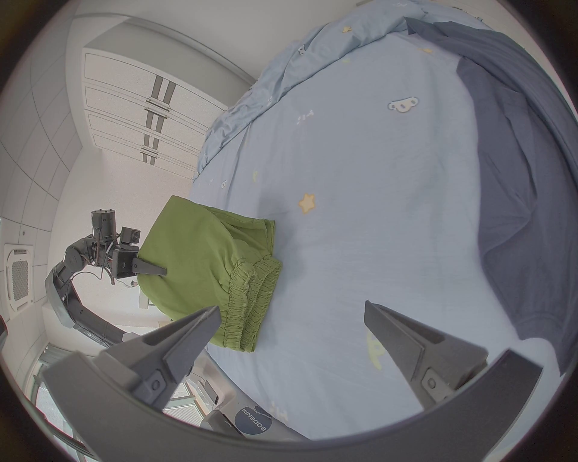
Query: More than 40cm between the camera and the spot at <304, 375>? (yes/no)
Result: No.
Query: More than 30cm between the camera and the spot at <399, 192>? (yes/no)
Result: No.
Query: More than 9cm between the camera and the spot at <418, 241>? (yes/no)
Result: Yes.
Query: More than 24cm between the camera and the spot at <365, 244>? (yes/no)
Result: No.
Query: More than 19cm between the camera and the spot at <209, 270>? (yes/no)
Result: Yes.
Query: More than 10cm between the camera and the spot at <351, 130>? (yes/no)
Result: Yes.
